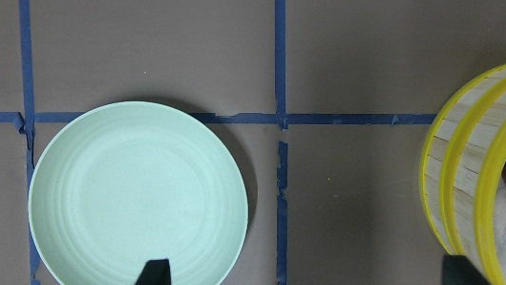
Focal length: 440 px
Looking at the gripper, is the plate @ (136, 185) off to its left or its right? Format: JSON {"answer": "left"}
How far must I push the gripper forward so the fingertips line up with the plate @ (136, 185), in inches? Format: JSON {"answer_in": 10.3}
